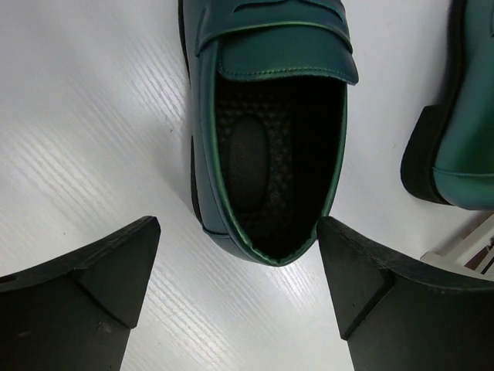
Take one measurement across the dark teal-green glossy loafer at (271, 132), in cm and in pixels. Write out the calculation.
Real span ≈ 9.2 cm
Opposite edges: (192, 132), (344, 132)
Apparent span = 344 − 192 = 152 px
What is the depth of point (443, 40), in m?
0.284
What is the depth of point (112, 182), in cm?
22.7
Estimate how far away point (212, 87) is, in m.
0.164
